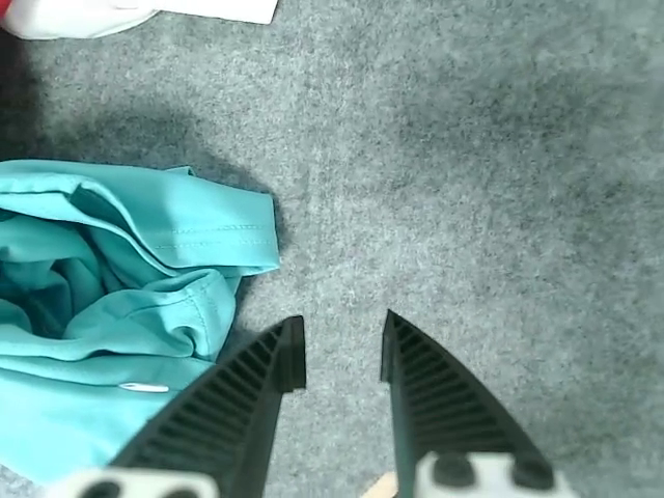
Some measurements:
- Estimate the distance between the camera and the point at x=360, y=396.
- ~23.6cm
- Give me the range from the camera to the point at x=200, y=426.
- ~8.5cm
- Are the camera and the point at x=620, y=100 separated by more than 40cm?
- no
